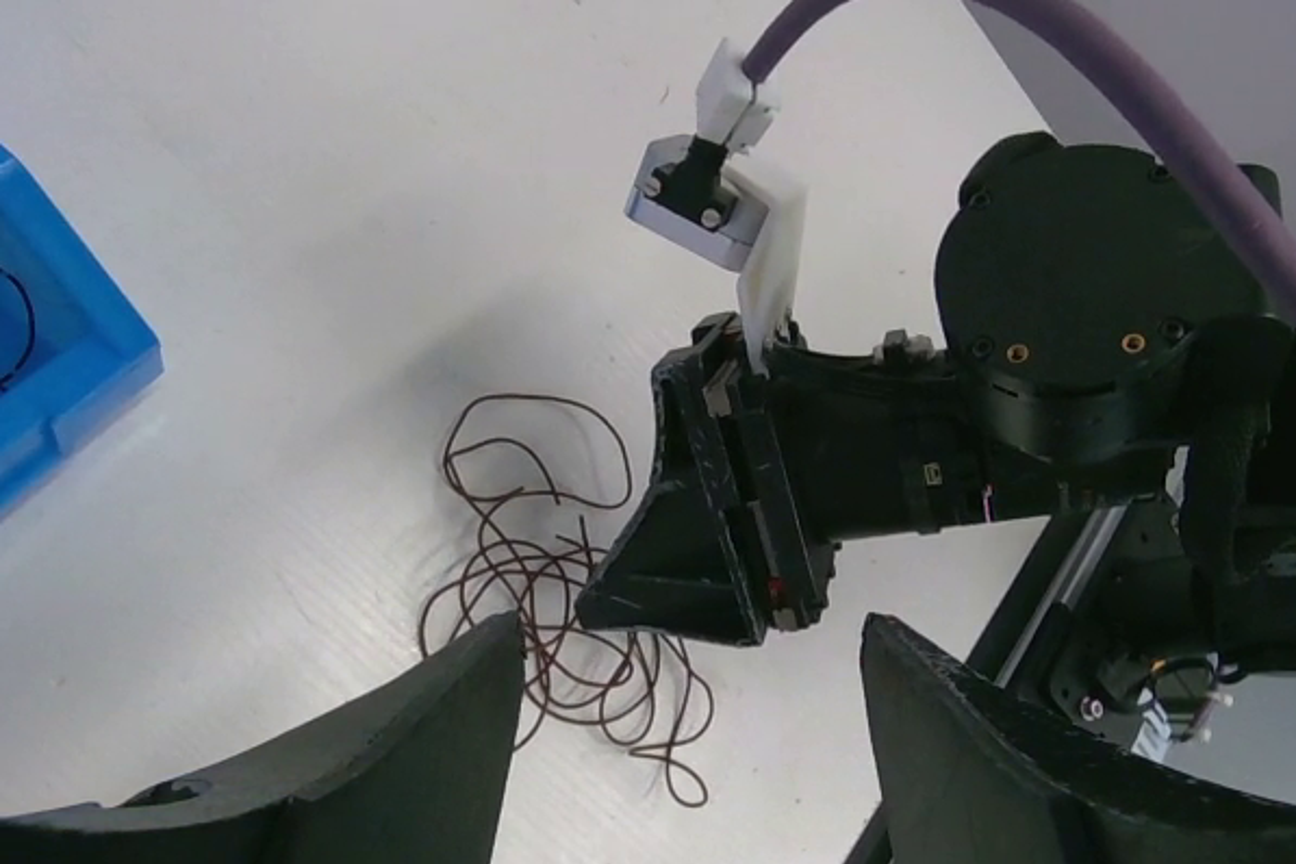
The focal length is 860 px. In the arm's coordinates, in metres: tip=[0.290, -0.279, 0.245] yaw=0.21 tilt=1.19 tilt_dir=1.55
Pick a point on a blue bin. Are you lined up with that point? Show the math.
Blue bin: at (79, 352)
Going straight down, the gripper lands at: (416, 696)
Offset right in the picture ~ -0.120 m
Offset up in the picture ~ 0.097 m
Picture right, in the arm's axes = (cos(yaw), sin(yaw)) = (cos(0.21), sin(0.21)) = (0.978, 0.208)
Picture up, in the arm's axes = (-sin(yaw), cos(yaw)) = (-0.208, 0.978)
Move = offset right * picture right + offset up * picture up = -0.120 * (0.978, 0.208) + 0.097 * (-0.208, 0.978) = (-0.138, 0.070) m
Target = tip + move = (0.290, -0.279) + (-0.138, 0.070) = (0.152, -0.209) m
Distance to move = sqrt((-0.138)**2 + 0.070**2) = 0.155 m
Lined up (within 0.02 m)? 0.155 >= 0.02, so no
